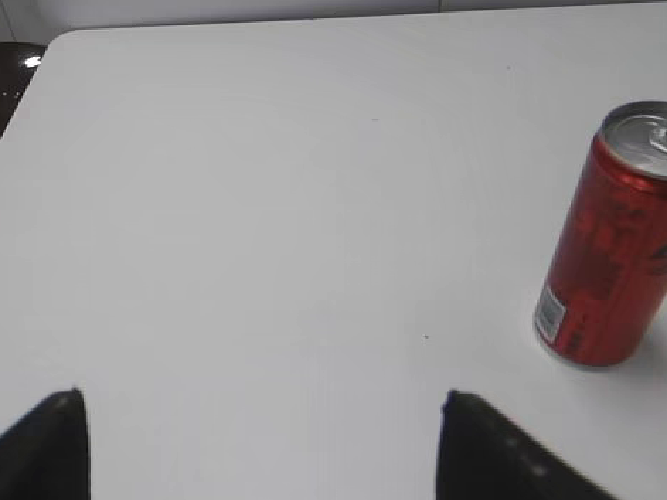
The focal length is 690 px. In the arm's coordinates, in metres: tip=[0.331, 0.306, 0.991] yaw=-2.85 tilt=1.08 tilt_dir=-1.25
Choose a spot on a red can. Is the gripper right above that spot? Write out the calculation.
Red can: at (616, 257)
Where the gripper would land: below the image
Offset right in the image ≈ 0.161 m
Offset up in the image ≈ 0.161 m
Image right, in the arm's axes = (cos(yaw), sin(yaw)) = (cos(-2.85), sin(-2.85)) = (-0.958, -0.287)
Image up, in the arm's axes = (-sin(yaw), cos(yaw)) = (0.287, -0.958)
Move = offset right × image right + offset up × image up = 0.161 × (-0.958, -0.287) + 0.161 × (0.287, -0.958) = (-0.108, -0.200) m
Goal = tip + move = (0.331, 0.306) + (-0.108, -0.200) = (0.223, 0.106) m
Length of the move = √((-0.108)² + (-0.200)²) = 0.227 m
Lined up (within 0.02 m)? 0.227 ≥ 0.02, so no
